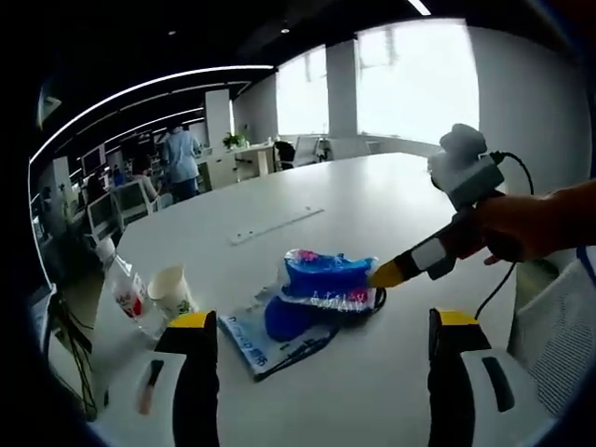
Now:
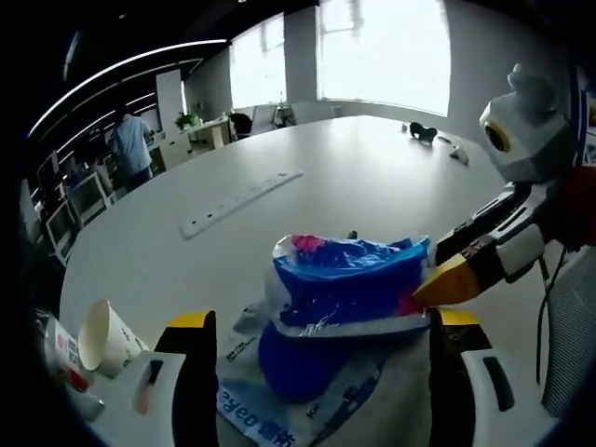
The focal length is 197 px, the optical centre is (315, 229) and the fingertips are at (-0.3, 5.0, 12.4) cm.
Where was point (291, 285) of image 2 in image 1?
[292, 273]
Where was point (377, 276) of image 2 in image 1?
[338, 275]
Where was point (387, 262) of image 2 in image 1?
[346, 268]
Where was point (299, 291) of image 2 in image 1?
[296, 277]
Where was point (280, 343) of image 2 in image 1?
[280, 305]
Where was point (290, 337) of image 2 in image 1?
[286, 301]
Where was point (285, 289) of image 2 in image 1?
[288, 275]
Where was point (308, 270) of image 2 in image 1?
[303, 267]
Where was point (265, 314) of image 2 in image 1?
[274, 290]
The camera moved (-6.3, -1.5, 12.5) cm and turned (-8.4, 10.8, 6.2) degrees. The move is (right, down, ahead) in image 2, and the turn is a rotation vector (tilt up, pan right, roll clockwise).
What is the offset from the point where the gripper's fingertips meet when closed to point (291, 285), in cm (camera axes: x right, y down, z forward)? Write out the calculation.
In image 1: (292, 273)
Lens distortion: small
With the camera's turn undone = (292, 273) rotated by (8.4, -10.8, -6.2) degrees = (258, 249)
Disparity in y = 249 - 285 = -36 px
Pixels from centre = 249 - 229 = 20 px
Depth = (focal length * move down - pixels from centre * move ahead) / disparity = (197 * (-1.5) - 20 * 12.5) / (-36) = (-295.5 - 250) / (-36) = -545.5 / (-36) = 15.2 cm
Right of the camera ~ -1.9 cm
Down from the camera ~ 4.5 cm
From the fingertips = (right, down, depth) - fingertips = (-1.9, 4.5, 15.2) - (-0.3, 5.0, 12.4) = (-1.6, -0.5, 2.8) cm
Between the fingers? no
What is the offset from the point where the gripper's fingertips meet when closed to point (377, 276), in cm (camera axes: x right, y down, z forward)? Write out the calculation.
In image 1: (338, 275)
Lens distortion: small
With the camera's turn undone = (338, 275) rotated by (8.4, -10.8, -6.2) degrees = (304, 244)
Disparity in x = 304 - 377 = -73 px
Pixels from centre = 304 - 315 = -11 px
Depth = (focal length * move right - pixels from centre * move ahead) / disparity = (197 * (-6.3) - (-11) * 12.5) / (-73) = (-1241.1 - (-137.5)) / (-73) = -1103.6 / (-73) = 15.1 cm
Right of the camera ~ 5.0 cm
Down from the camera ~ 3.8 cm
From the fingertips = (right, down, depth) - fingertips = (5.0, 3.8, 15.1) - (-0.3, 5.0, 12.4) = (5.3, -1.2, 2.7) cm
Between the fingers? no
